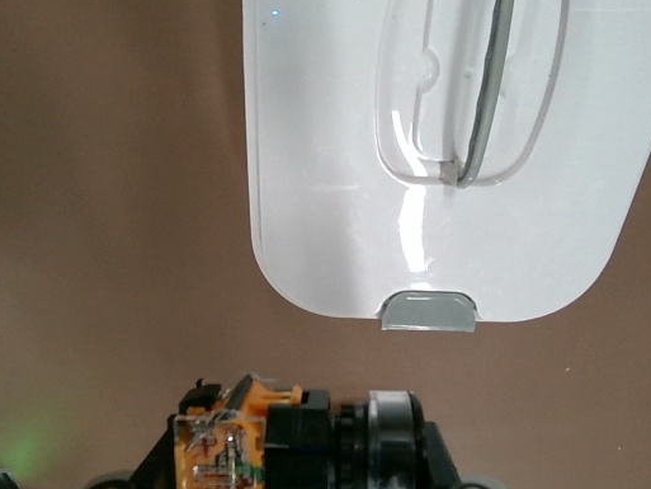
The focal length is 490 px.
Input: When you look at this picture and think about how far things are from the camera, which would you say is nearer, the point at (245,261) or the orange switch located at (244,464)?
A. the orange switch located at (244,464)
B. the point at (245,261)
Output: A
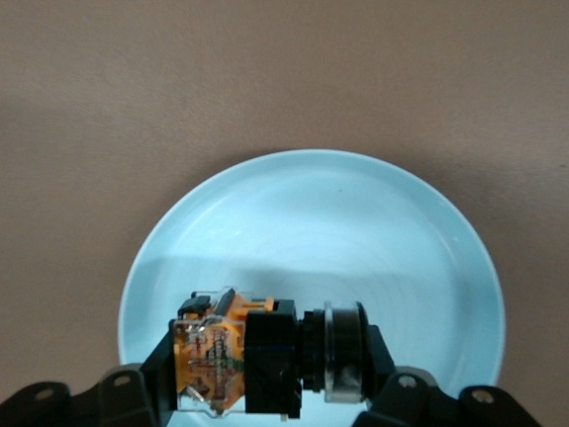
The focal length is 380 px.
Input: When you look at this picture and think about how far things are from the camera, which would you say is nearer, the orange switch located at (247,358) or the pale blue plate located at (326,224)?
A. the pale blue plate
B. the orange switch
Output: B
